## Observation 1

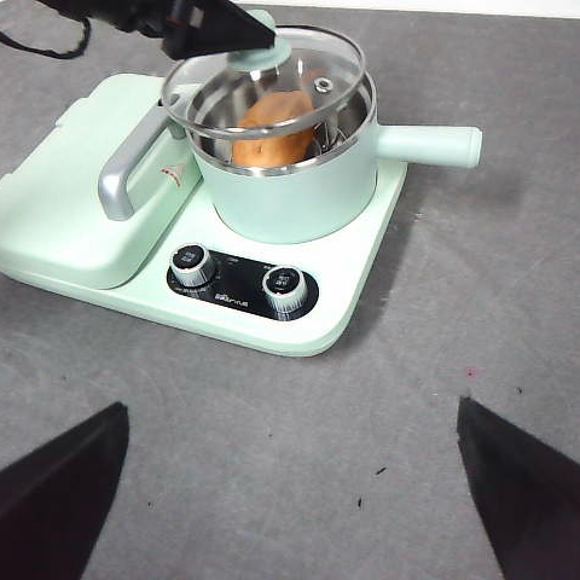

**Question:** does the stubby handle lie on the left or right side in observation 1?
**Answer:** Right.

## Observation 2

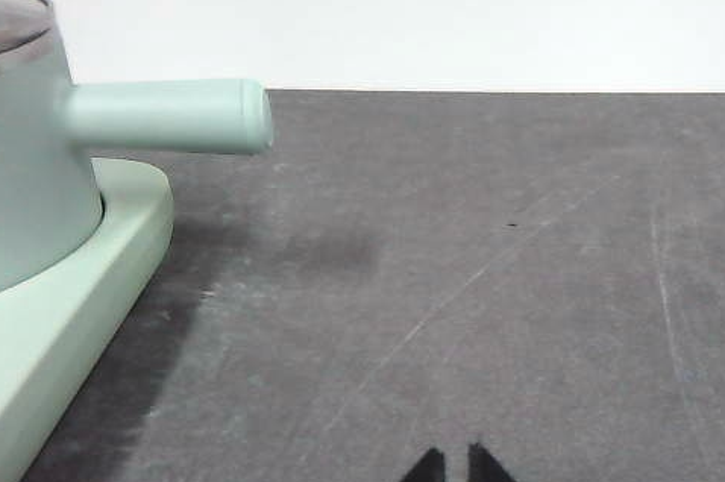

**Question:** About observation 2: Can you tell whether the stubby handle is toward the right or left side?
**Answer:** Left.

